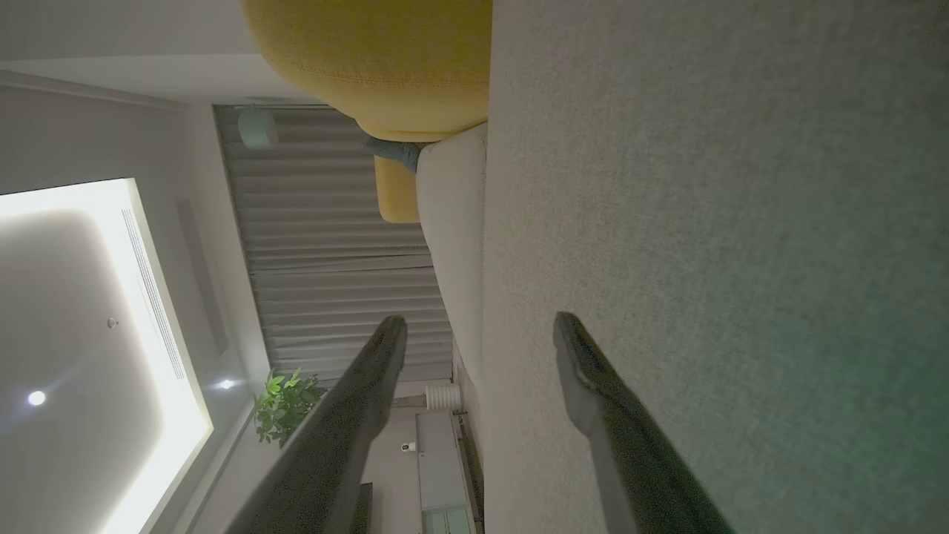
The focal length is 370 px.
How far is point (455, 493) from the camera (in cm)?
262.5
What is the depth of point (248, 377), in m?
3.952
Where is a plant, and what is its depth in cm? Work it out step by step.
Pixel: (288, 399)
Edge pixels: (257, 433), (300, 379)
Span in pixels = √((300 − 257)² + (433 − 379)²) = 69 px
True span ≈ 61.6 cm
Distance from the camera = focal length × true span / span in pixels = 370 × 61.6 / 69 = 330.3 cm
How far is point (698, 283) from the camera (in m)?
0.118
